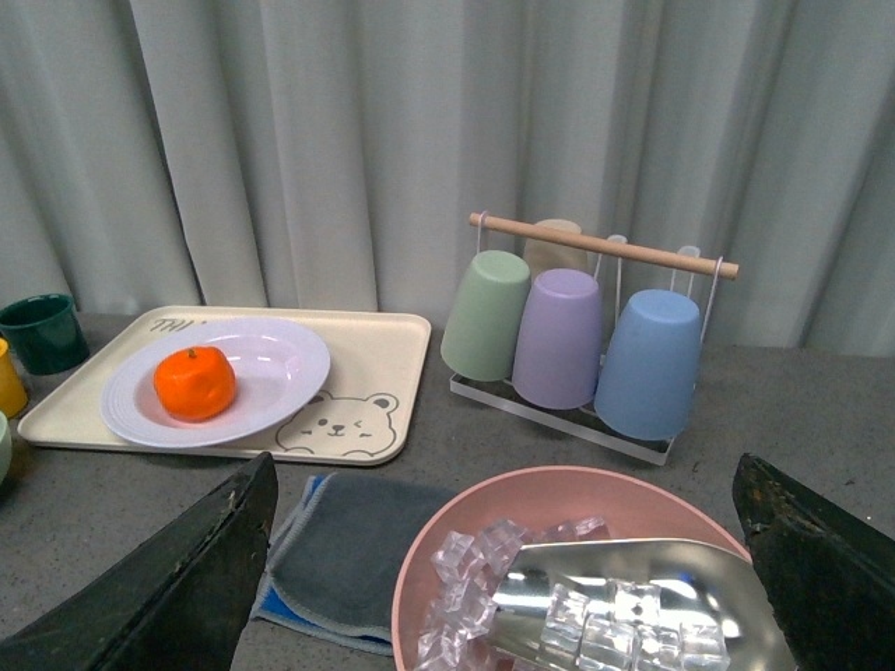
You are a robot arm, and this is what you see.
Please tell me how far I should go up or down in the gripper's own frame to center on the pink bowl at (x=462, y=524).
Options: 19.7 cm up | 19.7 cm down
19.7 cm down

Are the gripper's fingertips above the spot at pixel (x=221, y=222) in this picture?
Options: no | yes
no

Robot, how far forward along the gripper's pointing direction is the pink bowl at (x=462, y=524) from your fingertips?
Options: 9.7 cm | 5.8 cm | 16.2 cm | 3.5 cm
16.2 cm

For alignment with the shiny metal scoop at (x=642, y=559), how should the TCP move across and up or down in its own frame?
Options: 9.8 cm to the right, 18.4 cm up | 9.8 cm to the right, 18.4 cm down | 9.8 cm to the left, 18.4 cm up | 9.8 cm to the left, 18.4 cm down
9.8 cm to the right, 18.4 cm down

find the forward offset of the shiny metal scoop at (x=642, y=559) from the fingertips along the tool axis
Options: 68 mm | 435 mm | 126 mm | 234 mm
126 mm

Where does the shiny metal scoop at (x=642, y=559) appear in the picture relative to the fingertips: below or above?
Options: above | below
below

